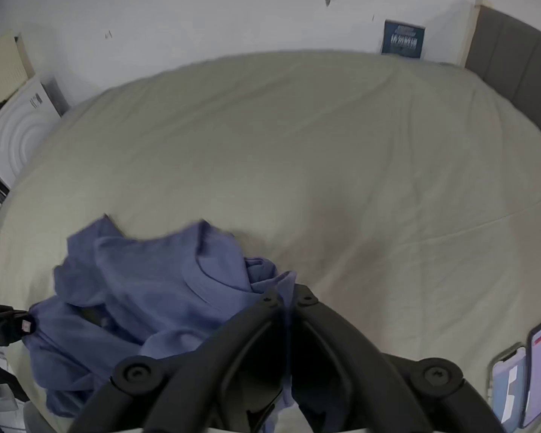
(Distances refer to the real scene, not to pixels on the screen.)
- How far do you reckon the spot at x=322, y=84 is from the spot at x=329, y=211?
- around 31.7 centimetres
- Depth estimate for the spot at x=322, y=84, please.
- around 38.9 centimetres
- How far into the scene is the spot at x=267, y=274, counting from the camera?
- around 20.5 centimetres
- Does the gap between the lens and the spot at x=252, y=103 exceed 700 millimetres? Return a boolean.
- false
